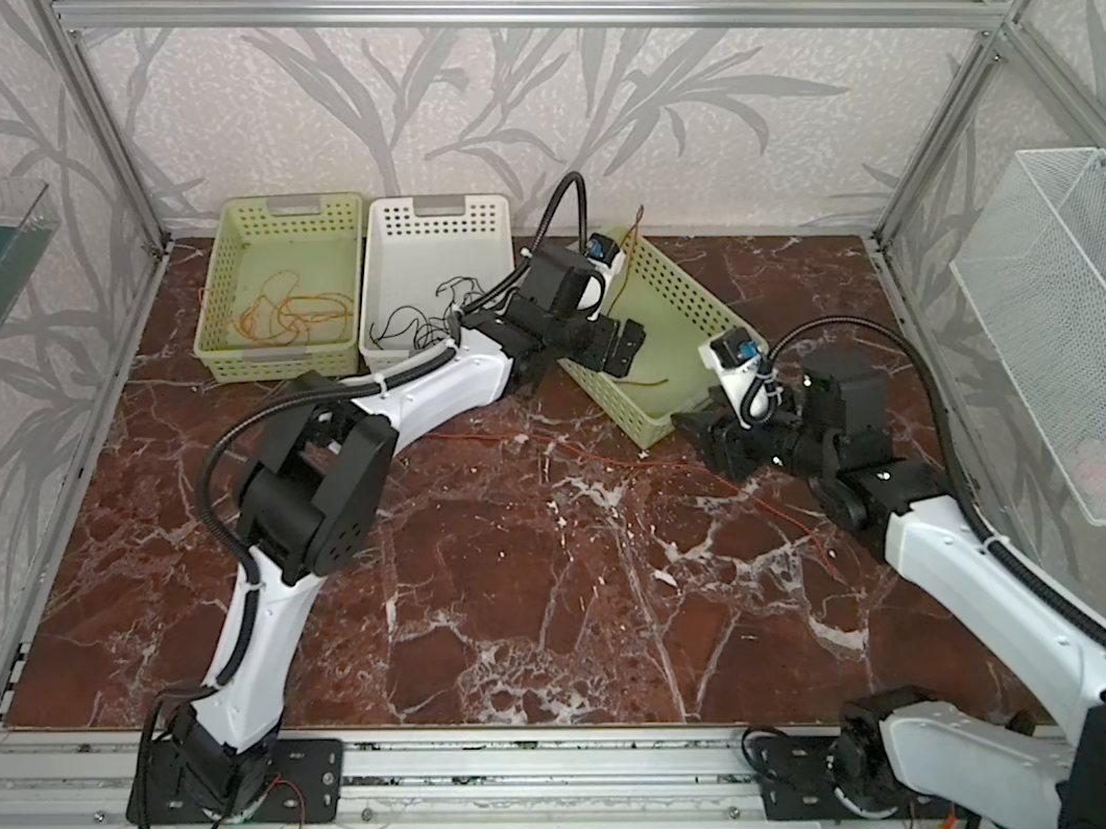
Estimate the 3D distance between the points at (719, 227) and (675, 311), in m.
0.241
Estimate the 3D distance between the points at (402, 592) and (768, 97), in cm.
83.0
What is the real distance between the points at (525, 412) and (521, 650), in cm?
30.1
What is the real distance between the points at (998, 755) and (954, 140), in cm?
84.5
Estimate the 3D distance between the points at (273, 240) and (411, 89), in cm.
34.1
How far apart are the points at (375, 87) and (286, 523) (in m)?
0.697
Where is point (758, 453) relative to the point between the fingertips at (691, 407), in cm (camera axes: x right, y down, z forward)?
3.6, 2.9, -10.9
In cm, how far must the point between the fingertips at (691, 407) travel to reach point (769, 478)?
20.3
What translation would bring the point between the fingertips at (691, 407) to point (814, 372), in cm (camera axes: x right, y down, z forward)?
5.8, -5.6, -18.7
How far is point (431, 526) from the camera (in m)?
0.926
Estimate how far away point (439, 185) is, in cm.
121.5
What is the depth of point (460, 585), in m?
0.880
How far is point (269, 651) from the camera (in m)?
0.603
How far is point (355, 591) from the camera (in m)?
0.879
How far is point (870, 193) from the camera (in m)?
1.232
